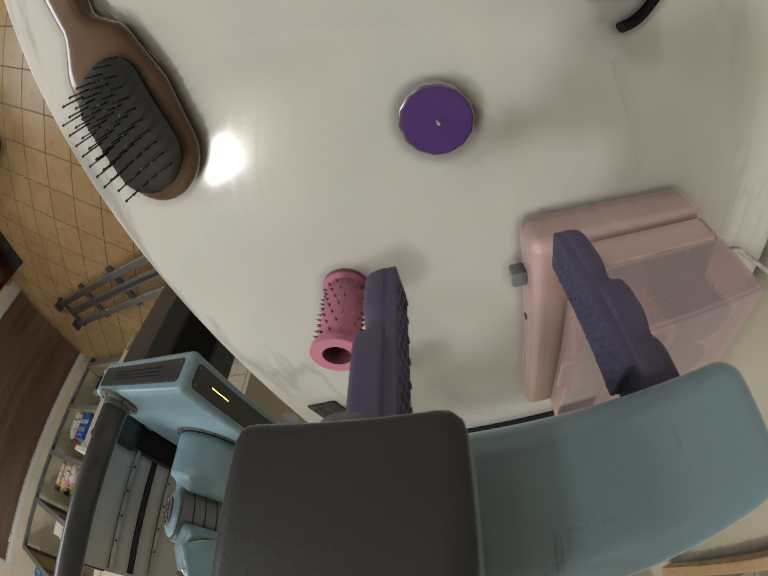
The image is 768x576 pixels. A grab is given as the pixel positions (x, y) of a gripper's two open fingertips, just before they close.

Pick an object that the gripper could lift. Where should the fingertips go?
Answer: [[382, 139], [485, 92]]

